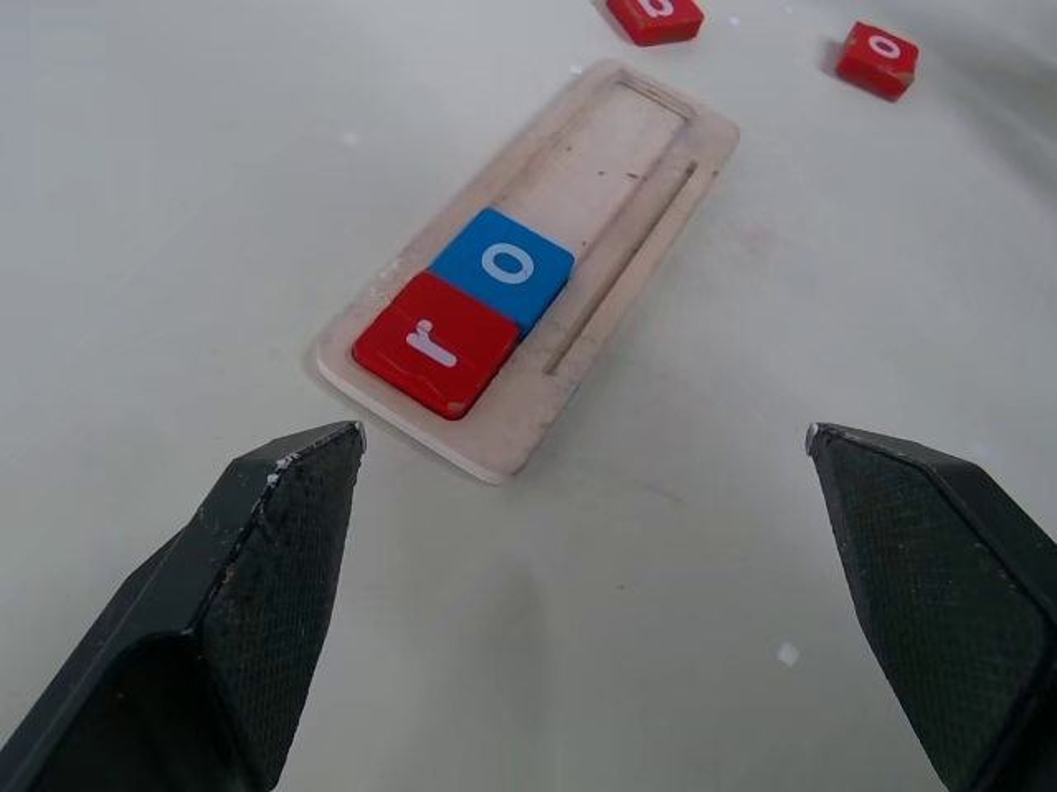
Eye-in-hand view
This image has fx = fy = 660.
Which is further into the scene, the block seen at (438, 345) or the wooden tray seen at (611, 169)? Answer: wooden tray
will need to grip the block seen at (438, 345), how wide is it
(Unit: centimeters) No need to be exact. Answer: 3
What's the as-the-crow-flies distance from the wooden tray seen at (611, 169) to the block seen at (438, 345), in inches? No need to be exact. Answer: 4
